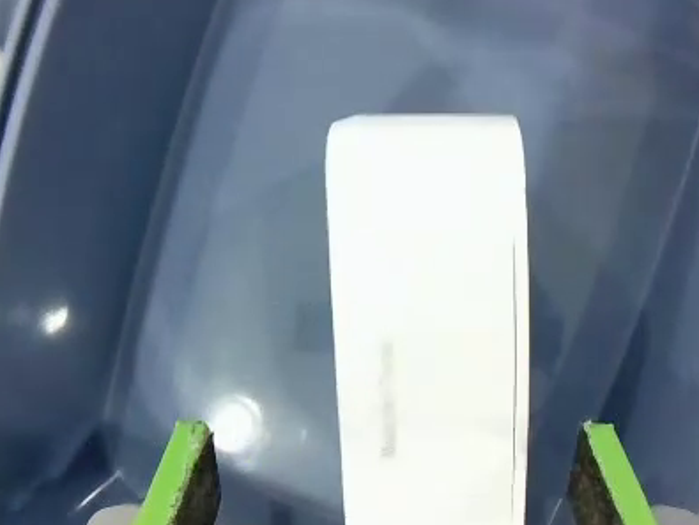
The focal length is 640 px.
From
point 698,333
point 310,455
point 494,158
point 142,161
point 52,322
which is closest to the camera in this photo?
point 494,158

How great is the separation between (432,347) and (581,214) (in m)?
0.096

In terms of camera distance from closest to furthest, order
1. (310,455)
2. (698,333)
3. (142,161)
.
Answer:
1. (698,333)
2. (142,161)
3. (310,455)

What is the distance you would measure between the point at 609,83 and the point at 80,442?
239 millimetres

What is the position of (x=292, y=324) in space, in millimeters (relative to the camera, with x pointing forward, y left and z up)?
(233, 21, -23)

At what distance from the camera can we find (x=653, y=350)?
0.626ft

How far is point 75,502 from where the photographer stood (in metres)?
0.217

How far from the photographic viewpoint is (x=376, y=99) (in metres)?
0.218

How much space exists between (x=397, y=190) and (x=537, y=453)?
0.429 feet

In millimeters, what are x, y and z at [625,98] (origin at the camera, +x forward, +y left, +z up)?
(203, -95, 57)

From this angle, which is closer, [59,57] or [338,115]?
[59,57]

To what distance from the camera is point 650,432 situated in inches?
6.90

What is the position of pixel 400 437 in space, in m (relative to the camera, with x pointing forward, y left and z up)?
(0.151, -0.012, -0.042)

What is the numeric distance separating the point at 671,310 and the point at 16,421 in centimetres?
21.2

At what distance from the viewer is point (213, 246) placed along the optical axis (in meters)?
0.233

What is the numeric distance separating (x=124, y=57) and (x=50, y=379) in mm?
107

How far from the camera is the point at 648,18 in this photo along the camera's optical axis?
198 millimetres

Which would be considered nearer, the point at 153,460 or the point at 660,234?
the point at 660,234

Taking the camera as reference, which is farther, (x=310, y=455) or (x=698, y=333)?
(x=310, y=455)

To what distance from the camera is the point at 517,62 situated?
8.20 inches

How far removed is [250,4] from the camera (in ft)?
0.715

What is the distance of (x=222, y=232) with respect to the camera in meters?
0.232
